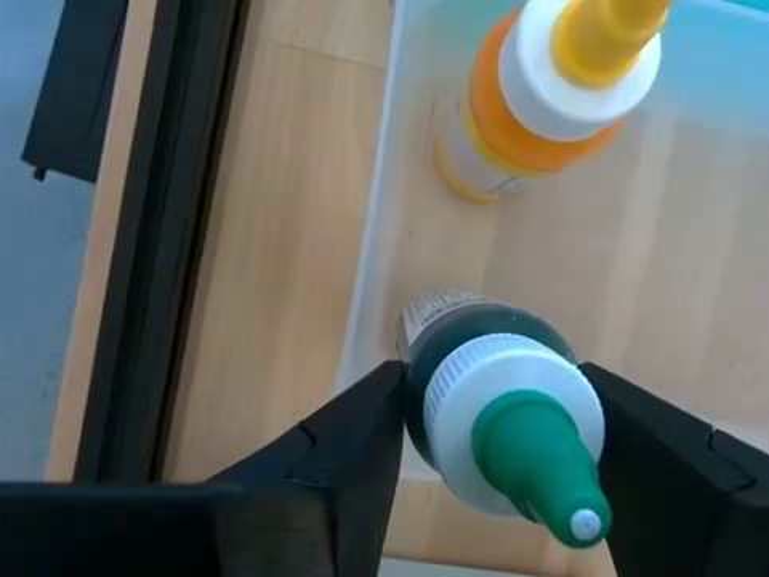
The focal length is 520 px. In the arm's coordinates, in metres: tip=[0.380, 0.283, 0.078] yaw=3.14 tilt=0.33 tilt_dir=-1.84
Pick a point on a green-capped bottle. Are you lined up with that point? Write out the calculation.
Green-capped bottle: pixel (507, 425)
Where the gripper would land: (486, 384)
Error right in the picture ≈ -0.003 m
Error up in the picture ≈ 0.002 m
Picture right, in the arm's axes = (cos(yaw), sin(yaw)) = (cos(3.14), sin(3.14)) = (-1.000, 0.002)
Picture up, in the arm's axes = (-sin(yaw), cos(yaw)) = (-0.002, -1.000)
Move = error right × picture right + error up × picture up = -0.003 × (-1.000, 0.002) + 0.002 × (-0.002, -1.000) = (0.003, -0.002) m
New position = tip + move = (0.380, 0.283) + (0.003, -0.002) = (0.383, 0.281) m
Distance to move = √(0.003² + (-0.002)²) = 0.004 m
Lined up (within 0.02 m)? 0.004 < 0.02, so yes
